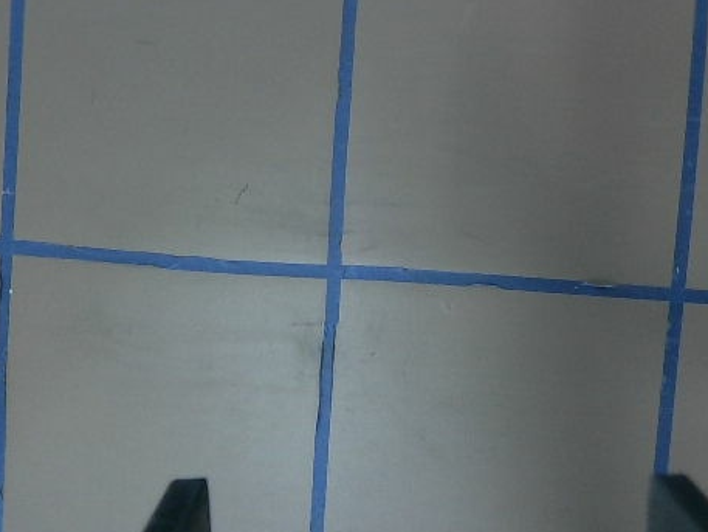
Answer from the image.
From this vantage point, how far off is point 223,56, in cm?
50.5 cm from the camera.
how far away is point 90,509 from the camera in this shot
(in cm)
Looks like 54.6 cm.
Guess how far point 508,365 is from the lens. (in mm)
That's 511 mm.
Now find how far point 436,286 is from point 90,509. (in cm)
I get 30.6 cm.
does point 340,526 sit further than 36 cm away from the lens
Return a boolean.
true
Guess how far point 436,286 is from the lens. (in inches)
Somewhere near 20.0 in.
